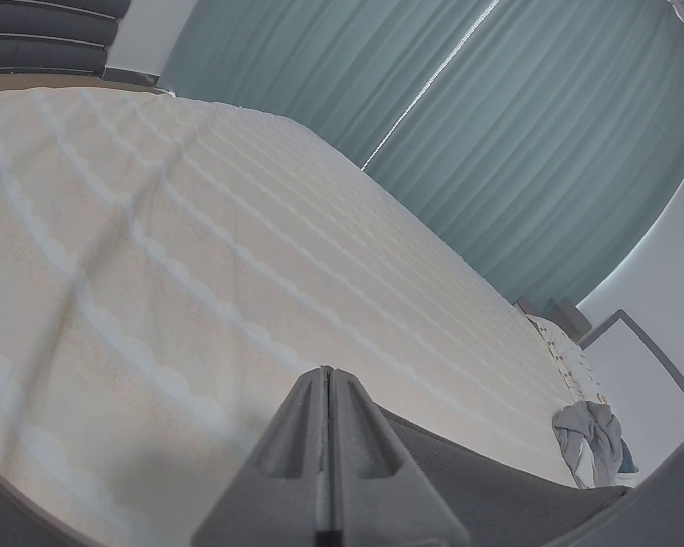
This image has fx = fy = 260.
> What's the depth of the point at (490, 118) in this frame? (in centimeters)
That's 112.5 cm.
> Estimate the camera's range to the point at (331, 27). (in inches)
It's about 42.1 in away.
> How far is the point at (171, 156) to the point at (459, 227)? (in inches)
About 57.7 in.
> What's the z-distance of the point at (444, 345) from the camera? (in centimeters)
It's roughly 41.6 cm from the lens.
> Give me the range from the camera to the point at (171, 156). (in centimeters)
Around 27.7 cm.
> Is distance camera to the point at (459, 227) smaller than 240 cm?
Yes.
